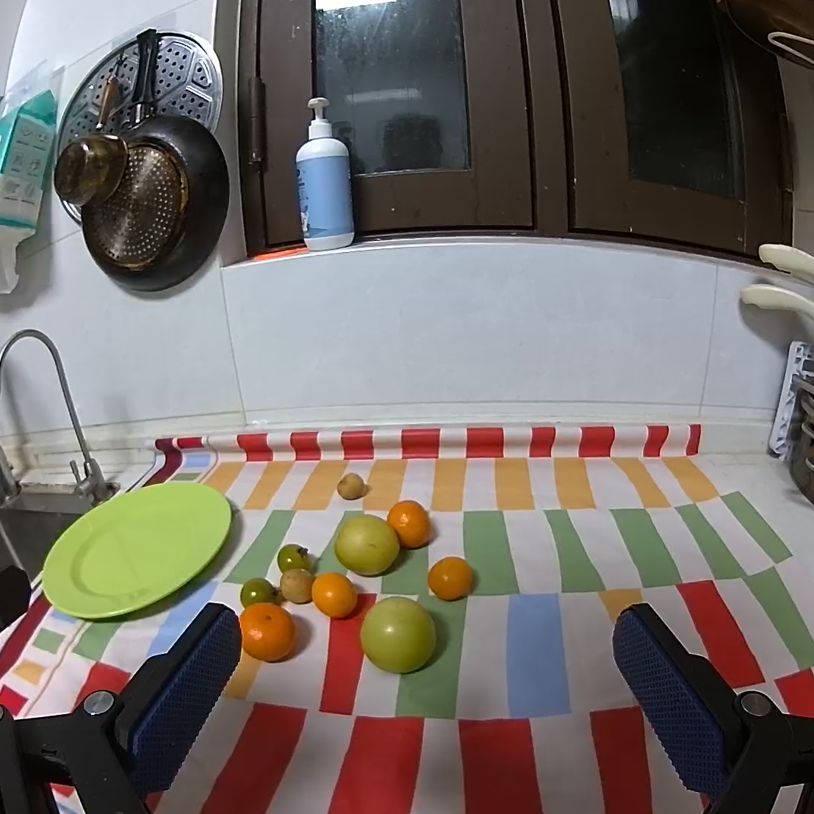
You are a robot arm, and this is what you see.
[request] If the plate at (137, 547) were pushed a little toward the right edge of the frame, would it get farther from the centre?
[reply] no
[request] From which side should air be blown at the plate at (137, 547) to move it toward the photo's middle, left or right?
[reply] left
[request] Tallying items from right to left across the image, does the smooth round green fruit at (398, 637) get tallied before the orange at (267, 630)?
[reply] yes
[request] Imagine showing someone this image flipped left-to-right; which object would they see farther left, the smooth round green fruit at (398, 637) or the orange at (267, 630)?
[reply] the smooth round green fruit
